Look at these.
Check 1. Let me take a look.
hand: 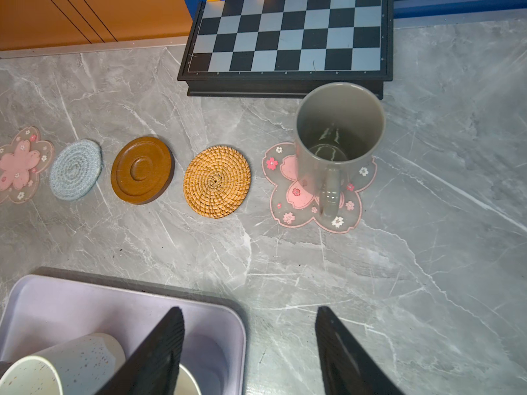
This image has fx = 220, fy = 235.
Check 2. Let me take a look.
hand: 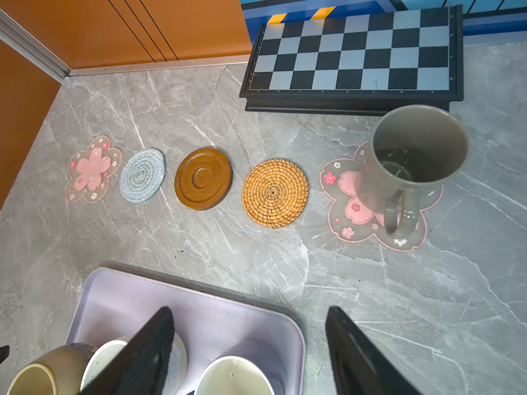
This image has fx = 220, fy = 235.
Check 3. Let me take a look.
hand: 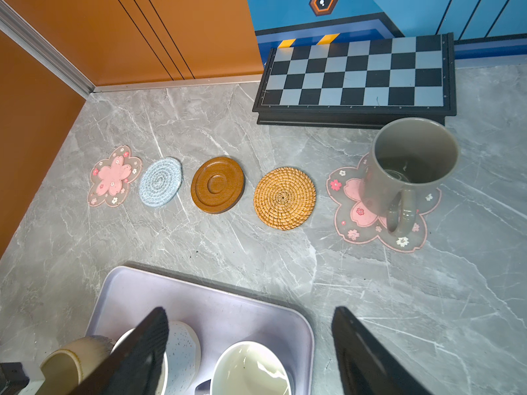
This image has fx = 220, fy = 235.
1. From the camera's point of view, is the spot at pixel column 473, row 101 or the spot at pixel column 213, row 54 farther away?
The spot at pixel column 213, row 54.
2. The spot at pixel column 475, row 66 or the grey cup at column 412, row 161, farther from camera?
The spot at pixel column 475, row 66.
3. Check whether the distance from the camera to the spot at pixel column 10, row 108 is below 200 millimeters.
No.
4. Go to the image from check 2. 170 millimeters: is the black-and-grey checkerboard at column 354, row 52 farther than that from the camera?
Yes.
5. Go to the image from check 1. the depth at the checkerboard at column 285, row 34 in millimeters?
About 339 millimeters.
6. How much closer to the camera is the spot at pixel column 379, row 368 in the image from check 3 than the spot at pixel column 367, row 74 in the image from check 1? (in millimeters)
239 millimeters.
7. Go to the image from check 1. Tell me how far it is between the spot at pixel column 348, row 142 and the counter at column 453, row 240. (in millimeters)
About 163 millimeters.
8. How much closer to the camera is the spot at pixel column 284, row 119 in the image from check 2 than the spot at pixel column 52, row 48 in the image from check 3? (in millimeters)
190 millimeters.
